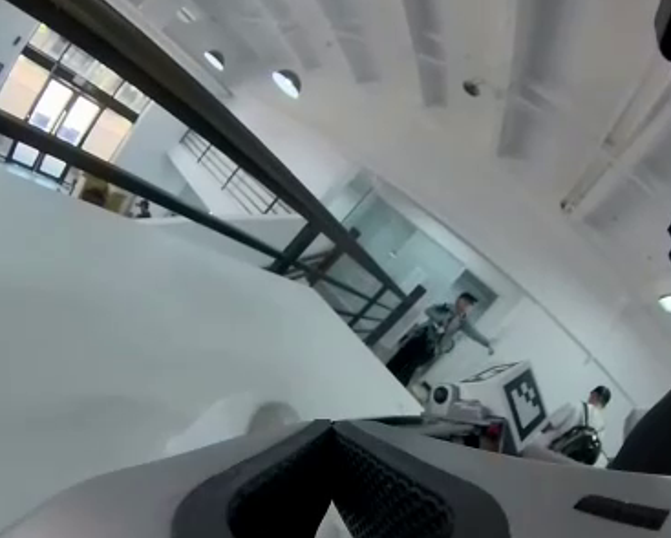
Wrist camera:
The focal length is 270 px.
[request] Which of the two, the spot at (514,59) or the spot at (183,189), is further from the camera?
[reply] I'd go with the spot at (183,189).
[request] farther from camera: the spot at (149,322) than the spot at (523,101)? Return a boolean.
[reply] false
[request] If I'm looking through this camera, how far away is the spot at (448,129)?
[reply] The spot at (448,129) sits about 14.6 feet away.
[request] Estimate the camera's range to the spot at (90,145).
[reply] That's 16.2 feet.
[request] How far does the spot at (408,143) lie from the point of view of this shot?
[reply] Somewhere near 15.3 feet.
[request] How far do you reckon the spot at (514,59) is from the spot at (523,101)?
[reply] 2.6 feet
